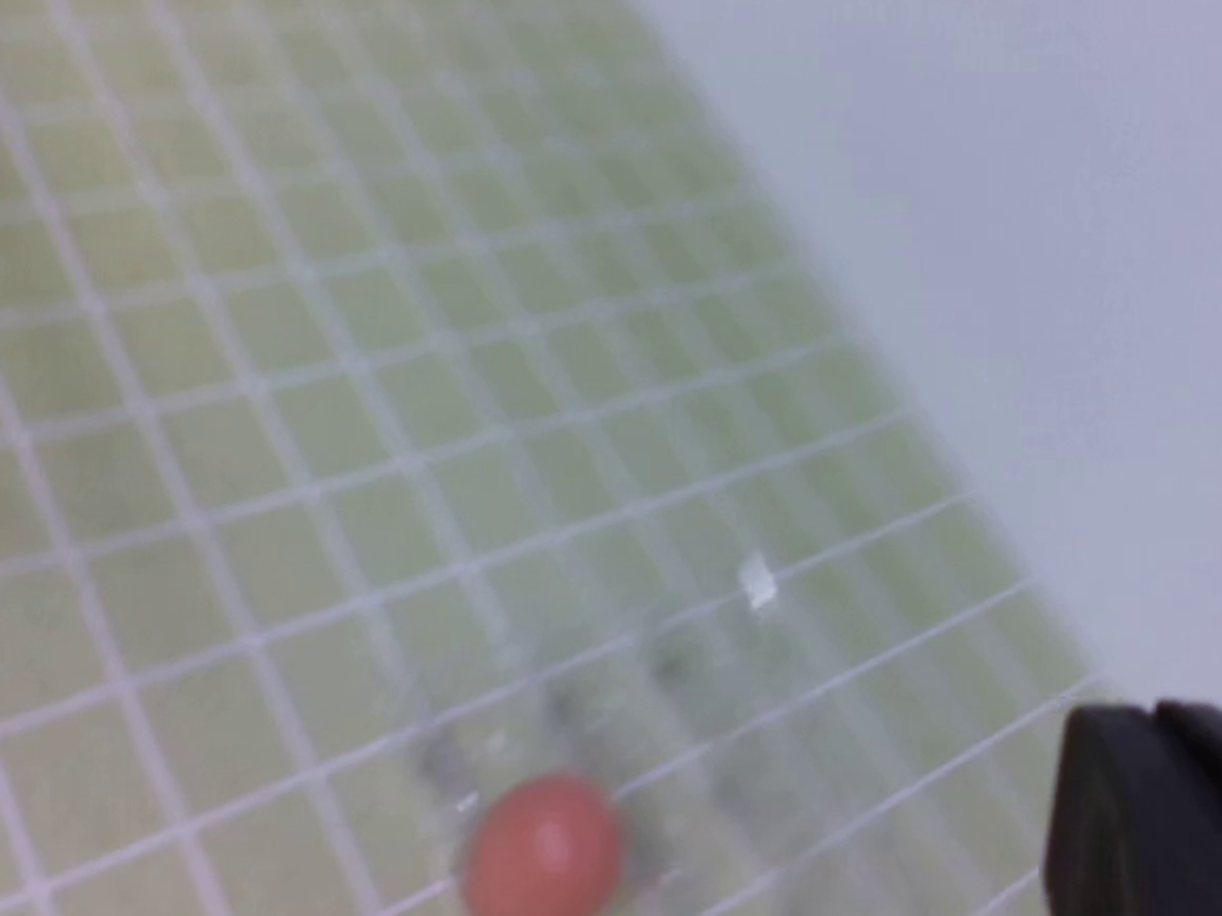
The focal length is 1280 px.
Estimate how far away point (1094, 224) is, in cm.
50.1
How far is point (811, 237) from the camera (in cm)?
63.4
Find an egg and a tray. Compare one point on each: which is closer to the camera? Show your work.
Egg: at (541, 853), depth ≈ 42.0 cm
Tray: at (672, 659), depth ≈ 49.4 cm
Depths: 42.0 < 49.4
Answer: egg
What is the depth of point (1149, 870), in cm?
8.5
